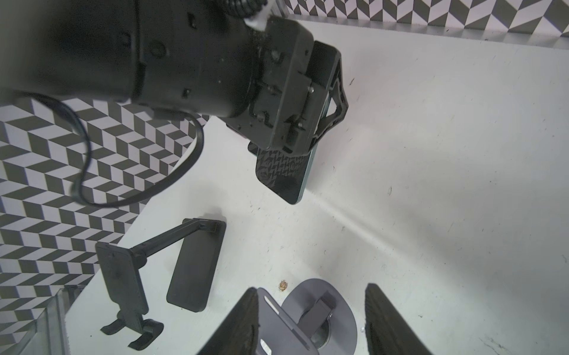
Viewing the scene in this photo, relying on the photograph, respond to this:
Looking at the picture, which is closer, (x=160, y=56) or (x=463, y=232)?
(x=160, y=56)

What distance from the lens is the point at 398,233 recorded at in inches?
8.23

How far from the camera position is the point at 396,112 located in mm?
257

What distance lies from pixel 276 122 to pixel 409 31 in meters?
0.32

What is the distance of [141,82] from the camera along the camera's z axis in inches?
3.24

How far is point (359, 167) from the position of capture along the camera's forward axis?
0.25m

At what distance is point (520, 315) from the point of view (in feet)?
0.52

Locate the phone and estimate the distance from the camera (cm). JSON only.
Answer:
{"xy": [283, 176], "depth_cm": 21.8}

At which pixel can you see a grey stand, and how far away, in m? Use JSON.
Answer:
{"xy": [323, 307], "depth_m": 0.197}

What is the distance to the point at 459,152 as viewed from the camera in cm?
21.5

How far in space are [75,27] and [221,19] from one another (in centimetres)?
5.5

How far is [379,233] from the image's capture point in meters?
0.21

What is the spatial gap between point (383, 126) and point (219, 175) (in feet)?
0.87

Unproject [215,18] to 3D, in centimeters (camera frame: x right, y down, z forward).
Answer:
(-4.1, -7.5, 9.4)

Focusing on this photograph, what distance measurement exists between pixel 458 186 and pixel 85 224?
612mm

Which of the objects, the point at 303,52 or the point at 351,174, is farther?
the point at 351,174

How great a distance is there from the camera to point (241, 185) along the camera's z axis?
0.31 m

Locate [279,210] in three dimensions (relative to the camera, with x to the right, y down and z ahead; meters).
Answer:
(-0.032, 0.031, 0.271)

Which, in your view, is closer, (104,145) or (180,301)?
(180,301)
